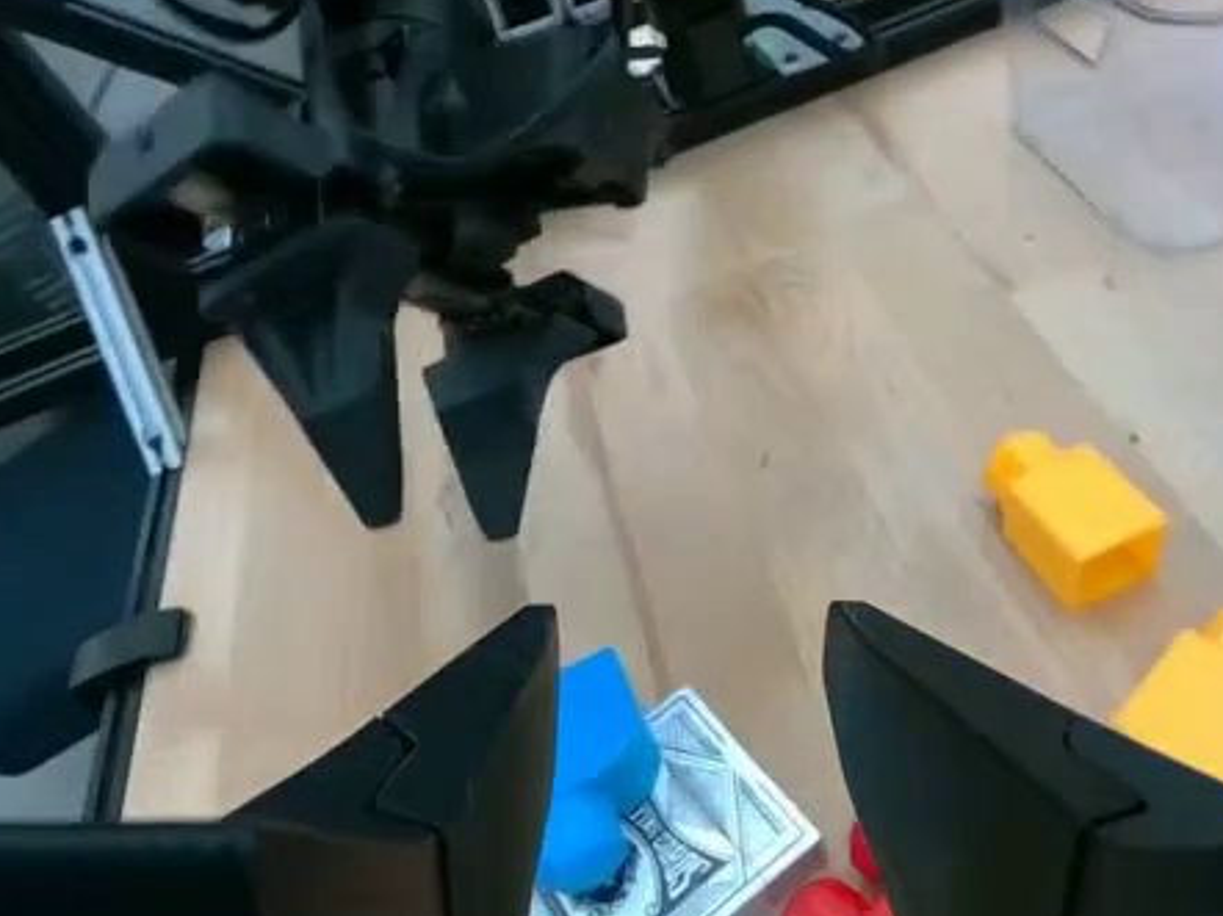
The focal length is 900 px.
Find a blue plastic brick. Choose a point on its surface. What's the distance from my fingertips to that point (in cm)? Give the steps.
Where the fingertips would meet: at (688, 636), depth ~ 10.9 cm
Blue plastic brick: at (607, 751), depth ~ 26.1 cm
Ahead = object depth - fingertip depth = 26.1 - 10.9 = 15.2 cm
Right of the fingertips ~ -0.9 cm
Down from the fingertips ~ 5.9 cm
Total distance = sqrt(ahead**2 + right**2 + down**2) = sqrt(15.2**2 + (-0.9)**2 + 5.9**2) = 16.3 cm
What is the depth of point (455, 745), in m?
0.068
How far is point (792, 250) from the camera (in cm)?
45.1
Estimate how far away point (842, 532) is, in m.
0.339
